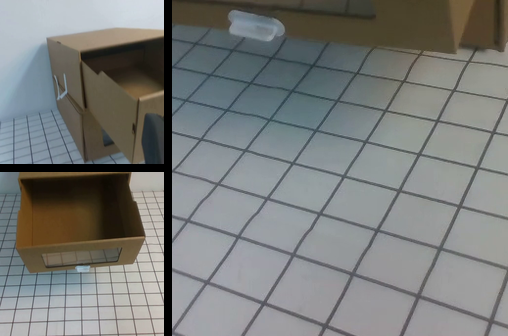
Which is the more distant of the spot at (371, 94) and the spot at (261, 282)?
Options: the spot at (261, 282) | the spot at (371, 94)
the spot at (371, 94)
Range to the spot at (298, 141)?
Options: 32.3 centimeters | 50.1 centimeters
50.1 centimeters
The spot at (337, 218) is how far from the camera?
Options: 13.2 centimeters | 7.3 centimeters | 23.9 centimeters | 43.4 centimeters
43.4 centimeters
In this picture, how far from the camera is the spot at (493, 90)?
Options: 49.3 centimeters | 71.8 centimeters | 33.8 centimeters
49.3 centimeters
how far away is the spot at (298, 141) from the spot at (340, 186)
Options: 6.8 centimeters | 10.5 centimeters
6.8 centimeters
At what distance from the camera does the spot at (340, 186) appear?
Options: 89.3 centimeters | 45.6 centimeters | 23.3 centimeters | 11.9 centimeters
45.6 centimeters
